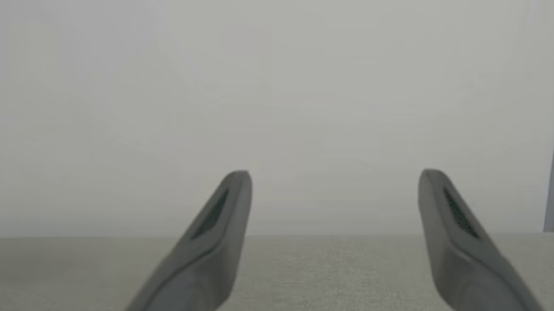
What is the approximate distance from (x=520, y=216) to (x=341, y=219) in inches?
9.79

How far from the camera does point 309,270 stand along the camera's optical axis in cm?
39.1

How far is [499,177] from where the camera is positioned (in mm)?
541

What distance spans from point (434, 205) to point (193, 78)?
50.5 cm

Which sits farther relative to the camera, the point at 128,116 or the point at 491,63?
the point at 128,116

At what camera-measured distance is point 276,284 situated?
0.38 meters

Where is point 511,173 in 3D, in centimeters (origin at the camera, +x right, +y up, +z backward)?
(31.6, -2.6, -53.6)

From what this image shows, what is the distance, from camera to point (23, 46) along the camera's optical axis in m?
0.58

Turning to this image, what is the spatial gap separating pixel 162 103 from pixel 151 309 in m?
0.53

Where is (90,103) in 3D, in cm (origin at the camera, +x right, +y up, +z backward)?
(-25.4, 7.3, -59.6)

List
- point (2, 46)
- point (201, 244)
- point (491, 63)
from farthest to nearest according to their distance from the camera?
1. point (2, 46)
2. point (491, 63)
3. point (201, 244)

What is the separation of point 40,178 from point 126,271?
12.35 inches

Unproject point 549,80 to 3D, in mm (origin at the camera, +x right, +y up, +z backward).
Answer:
(344, 93, -483)

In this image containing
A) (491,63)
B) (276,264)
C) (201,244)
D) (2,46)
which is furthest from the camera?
(2,46)

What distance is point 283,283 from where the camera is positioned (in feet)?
1.24

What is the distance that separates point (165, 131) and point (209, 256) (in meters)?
0.52

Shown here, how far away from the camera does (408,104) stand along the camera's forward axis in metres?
0.53

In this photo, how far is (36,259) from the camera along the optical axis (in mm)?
481

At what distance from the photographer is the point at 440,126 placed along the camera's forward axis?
0.53m

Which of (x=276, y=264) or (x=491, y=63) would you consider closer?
(x=276, y=264)

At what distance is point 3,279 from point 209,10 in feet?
1.19

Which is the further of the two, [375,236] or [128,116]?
[128,116]

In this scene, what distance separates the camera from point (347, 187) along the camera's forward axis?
1.904 ft
